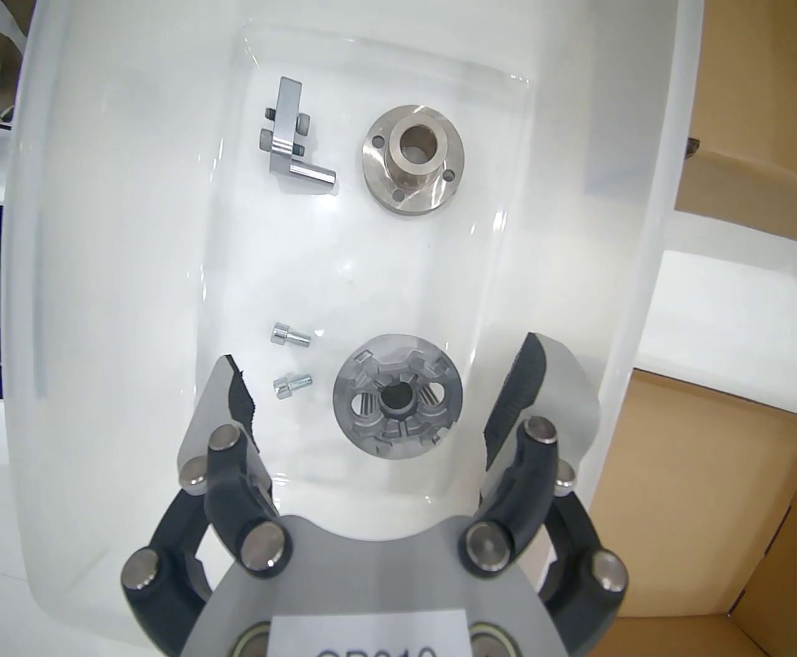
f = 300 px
Tell me the width of the small round flange at column 413, row 153 in the real world.
Answer: About 57 mm.
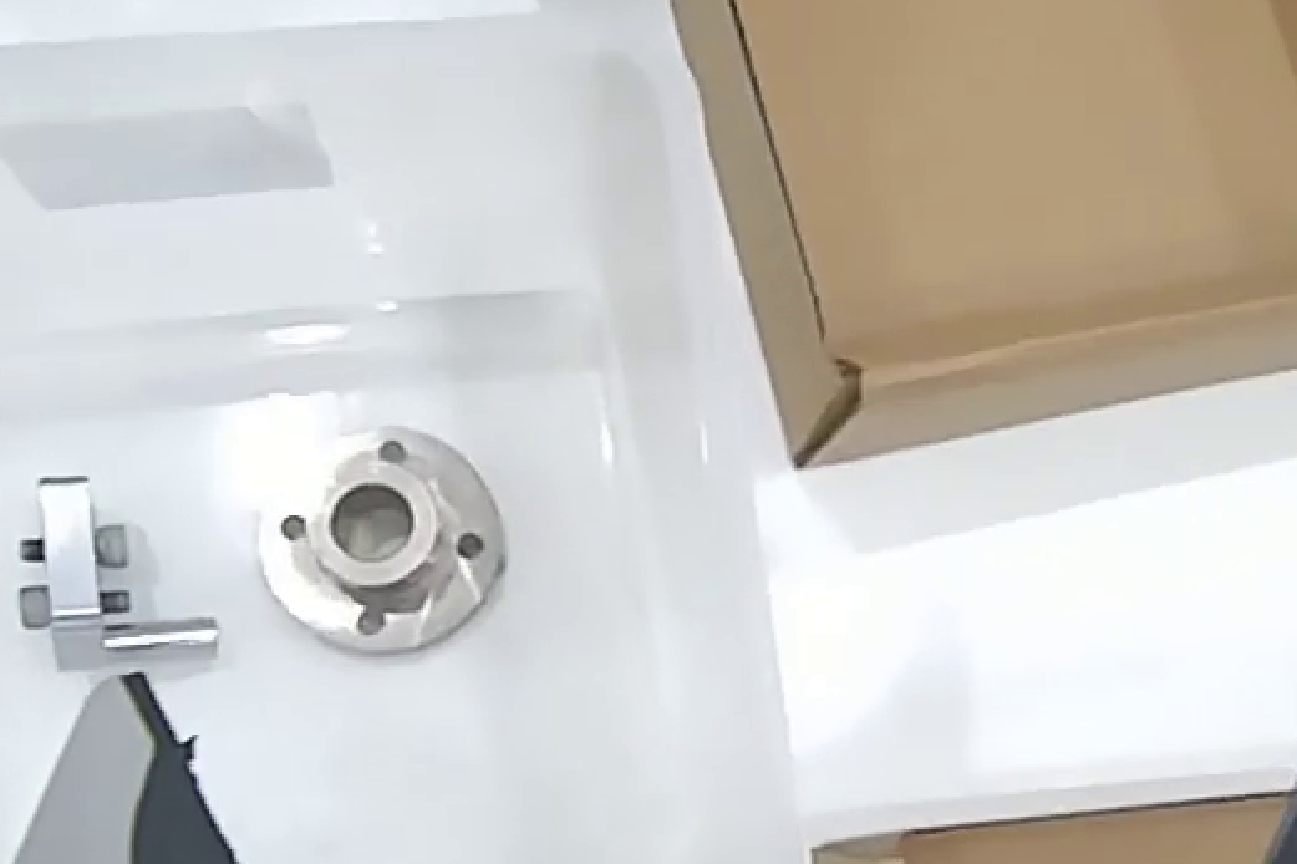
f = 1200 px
Tell me the width of the round metal flange at column 399, row 551 in the real world.
Answer: About 54 mm.
